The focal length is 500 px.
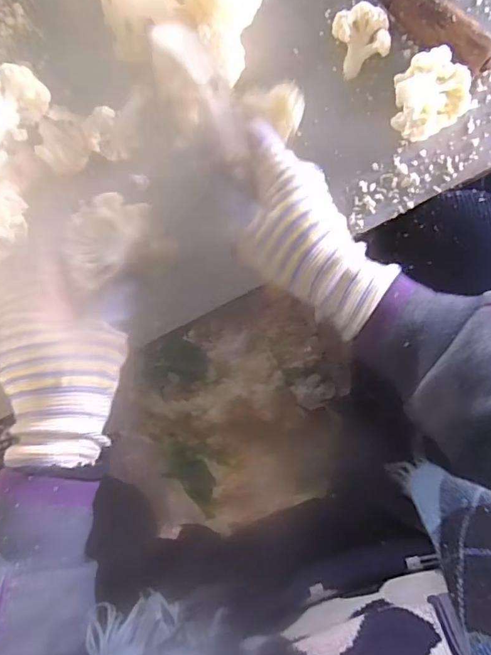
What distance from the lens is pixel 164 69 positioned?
35.7 centimetres

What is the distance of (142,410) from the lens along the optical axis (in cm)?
62.6

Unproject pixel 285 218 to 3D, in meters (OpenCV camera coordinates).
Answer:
(0.023, -0.062, 0.286)

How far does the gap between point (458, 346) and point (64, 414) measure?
21.6 centimetres

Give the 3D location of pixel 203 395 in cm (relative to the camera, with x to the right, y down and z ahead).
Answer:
(-4.8, 7.9, 59.4)

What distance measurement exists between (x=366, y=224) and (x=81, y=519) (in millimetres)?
270

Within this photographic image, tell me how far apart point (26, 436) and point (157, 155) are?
21.3cm

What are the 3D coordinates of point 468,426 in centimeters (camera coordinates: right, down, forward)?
(12.1, 5.3, 26.9)

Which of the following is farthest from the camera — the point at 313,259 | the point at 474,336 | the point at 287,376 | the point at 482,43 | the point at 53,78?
the point at 287,376

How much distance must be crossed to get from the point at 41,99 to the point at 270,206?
177 mm

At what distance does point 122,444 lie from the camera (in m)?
0.605

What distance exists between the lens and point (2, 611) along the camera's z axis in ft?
0.790

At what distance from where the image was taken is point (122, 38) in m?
0.372

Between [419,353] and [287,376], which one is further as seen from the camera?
[287,376]

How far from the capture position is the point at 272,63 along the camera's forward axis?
38.0cm

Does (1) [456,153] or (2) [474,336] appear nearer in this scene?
(2) [474,336]

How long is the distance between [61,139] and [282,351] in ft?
1.091

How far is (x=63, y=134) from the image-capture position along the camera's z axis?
0.357m

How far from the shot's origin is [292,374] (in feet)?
1.901

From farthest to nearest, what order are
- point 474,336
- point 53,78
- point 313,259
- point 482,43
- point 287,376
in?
point 287,376 > point 53,78 > point 482,43 > point 313,259 > point 474,336

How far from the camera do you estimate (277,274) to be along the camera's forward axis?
0.298 metres

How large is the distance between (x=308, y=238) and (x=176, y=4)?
19.1 cm

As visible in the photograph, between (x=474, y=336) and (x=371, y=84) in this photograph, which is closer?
(x=474, y=336)
